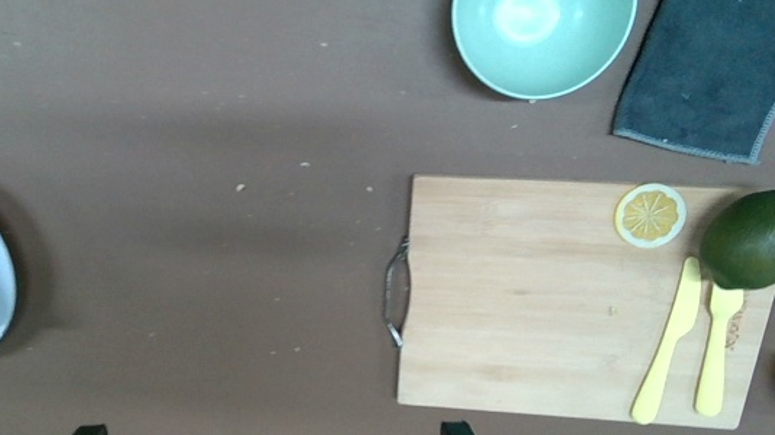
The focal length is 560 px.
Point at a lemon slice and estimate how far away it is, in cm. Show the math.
Location: (650, 212)
Edge pixels: (614, 215), (685, 215)
Span in the image = 685 - 614 = 71 px
Real span ≈ 6.0 cm
Depth = focal length · real span / span in the image = 560 · 6.0 / 71 = 47.3 cm
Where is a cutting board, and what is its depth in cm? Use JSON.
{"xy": [537, 312], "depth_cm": 52.8}
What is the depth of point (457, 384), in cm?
55.9
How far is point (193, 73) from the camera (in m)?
0.513
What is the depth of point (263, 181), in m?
0.534
